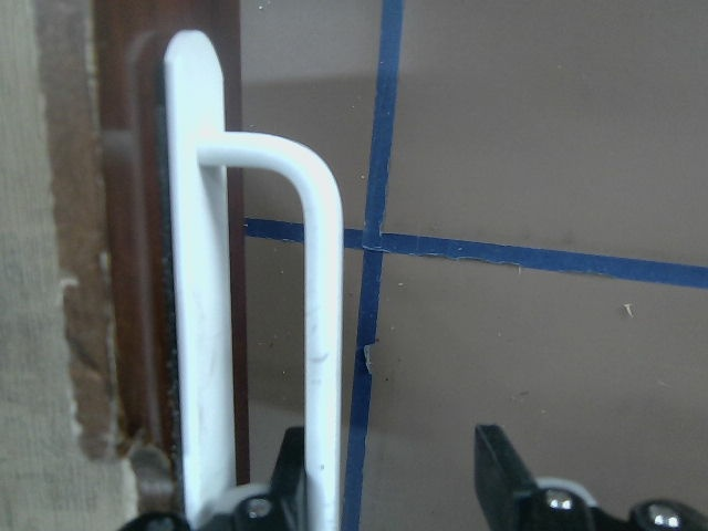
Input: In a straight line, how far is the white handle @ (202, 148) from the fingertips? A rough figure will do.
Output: About 11 centimetres.
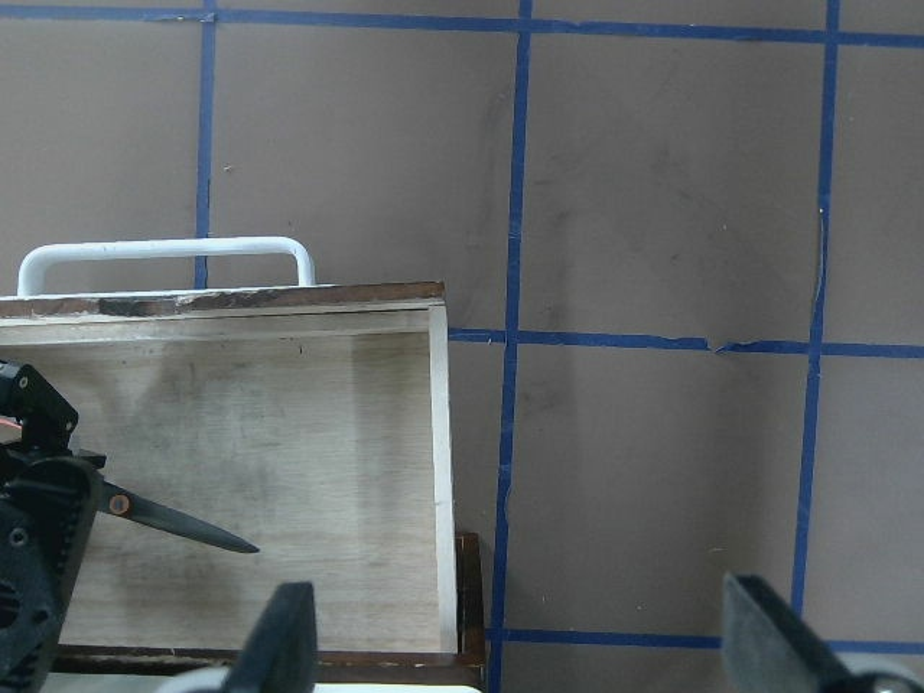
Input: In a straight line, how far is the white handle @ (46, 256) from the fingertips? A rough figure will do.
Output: About 34 centimetres.
